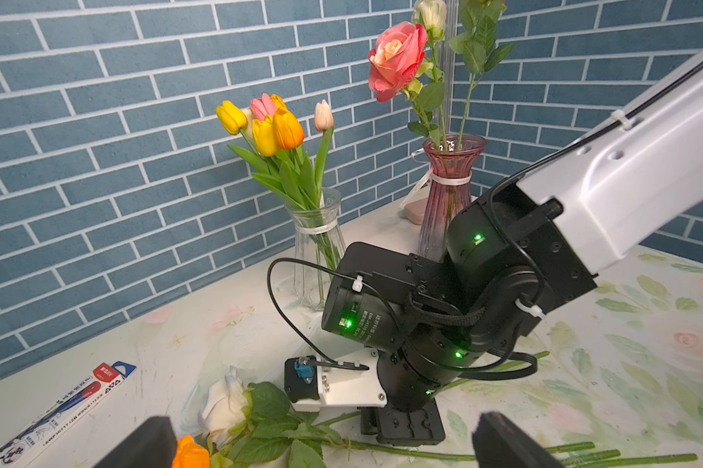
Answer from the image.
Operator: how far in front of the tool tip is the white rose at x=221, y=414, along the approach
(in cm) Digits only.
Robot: 16.6
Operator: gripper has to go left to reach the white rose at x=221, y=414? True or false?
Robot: True
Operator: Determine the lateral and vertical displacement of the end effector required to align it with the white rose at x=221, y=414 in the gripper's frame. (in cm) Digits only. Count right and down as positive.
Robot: -11.0, 22.6
